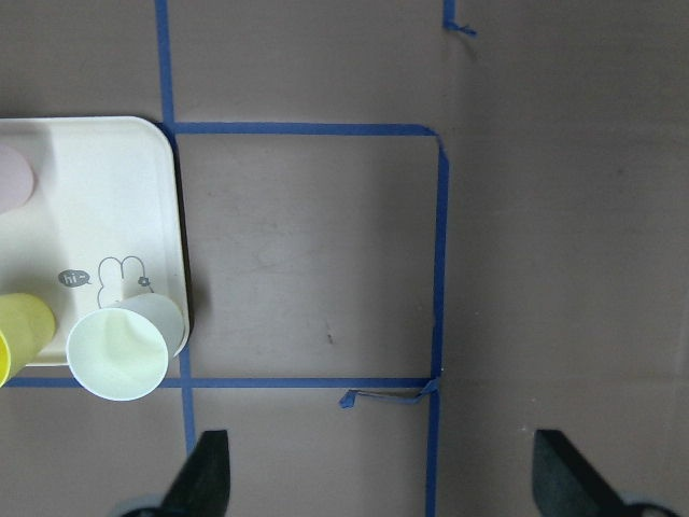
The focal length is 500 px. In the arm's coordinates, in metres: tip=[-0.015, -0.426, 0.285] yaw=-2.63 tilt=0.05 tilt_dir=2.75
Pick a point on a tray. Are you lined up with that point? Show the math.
Tray: at (94, 241)
Where the gripper would land: (352, 272)
Error right in the picture ~ -0.231 m
Error up in the picture ~ 0.033 m
Picture right, in the arm's axes = (cos(yaw), sin(yaw)) = (cos(-2.63), sin(-2.63)) = (-0.872, -0.490)
Picture up, in the arm's axes = (-sin(yaw), cos(yaw)) = (0.490, -0.872)
Move = error right * picture right + error up * picture up = -0.231 * (-0.872, -0.490) + 0.033 * (0.490, -0.872) = (0.218, 0.084) m
New position = tip + move = (-0.015, -0.426) + (0.218, 0.084) = (0.203, -0.342) m
Length of the move = sqrt(0.218**2 + 0.084**2) = 0.234 m
Lined up (within 0.02 m)? 0.234 >= 0.02, so no
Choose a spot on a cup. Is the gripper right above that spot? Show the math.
Cup: at (123, 345)
Where the gripper would land: (352, 272)
Error right in the picture ~ -0.209 m
Error up in the picture ~ -0.060 m
Picture right, in the arm's axes = (cos(yaw), sin(yaw)) = (cos(-2.63), sin(-2.63)) = (-0.872, -0.490)
Picture up, in the arm's axes = (-sin(yaw), cos(yaw)) = (0.490, -0.872)
Move = error right * picture right + error up * picture up = -0.209 * (-0.872, -0.490) + (-0.060) * (0.490, -0.872) = (0.153, 0.155) m
New position = tip + move = (-0.015, -0.426) + (0.153, 0.155) = (0.138, -0.271) m
Length of the move = sqrt(0.153**2 + 0.155**2) = 0.218 m
Lined up (within 0.02 m)? 0.218 >= 0.02, so no
